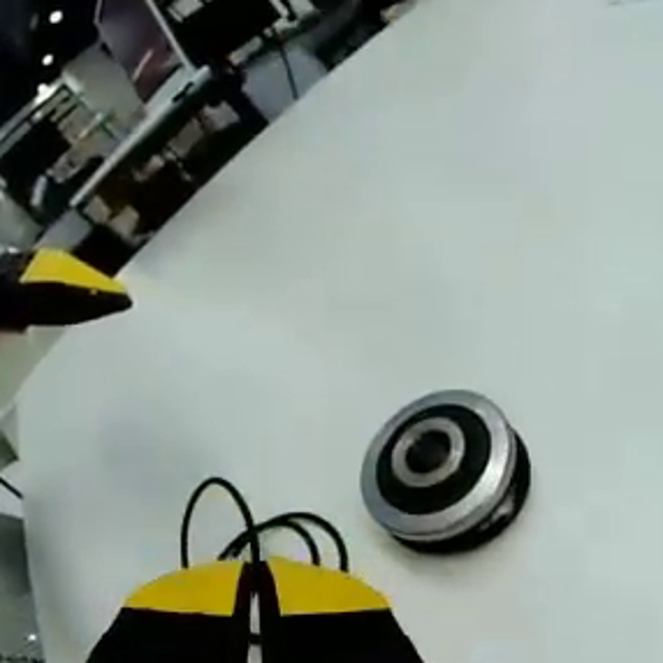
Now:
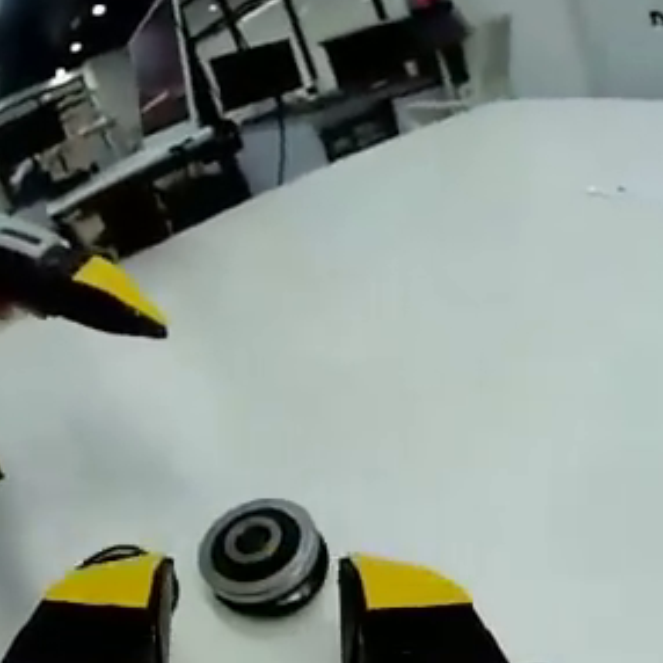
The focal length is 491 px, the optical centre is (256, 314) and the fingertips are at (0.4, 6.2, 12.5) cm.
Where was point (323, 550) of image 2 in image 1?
[521, 448]
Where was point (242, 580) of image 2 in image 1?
[421, 512]
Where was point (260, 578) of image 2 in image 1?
[445, 502]
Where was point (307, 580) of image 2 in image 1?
[510, 490]
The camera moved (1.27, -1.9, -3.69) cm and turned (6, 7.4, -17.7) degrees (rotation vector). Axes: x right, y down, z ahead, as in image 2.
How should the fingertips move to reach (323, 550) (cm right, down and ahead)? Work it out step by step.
Same point in image 1: (521, 448)
Lens distortion: too large to triangulate
Estimated depth: about 15.1 cm
Right of the camera: about 2.3 cm
Down from the camera: about 8.0 cm
From the fingertips = (right, down, depth) - fingertips = (2.3, 8.0, 15.1) - (0.4, 6.2, 12.5) = (1.9, 1.8, 2.6) cm
Between the fingers? no
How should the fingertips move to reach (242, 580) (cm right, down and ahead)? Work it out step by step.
Same point in image 1: (421, 512)
Lens distortion: too large to triangulate
Estimated depth: about 14.1 cm
Right of the camera: about -0.4 cm
Down from the camera: about 8.5 cm
From the fingertips = (right, down, depth) - fingertips = (-0.4, 8.5, 14.1) - (0.4, 6.2, 12.5) = (-0.8, 2.3, 1.6) cm
Between the fingers? no
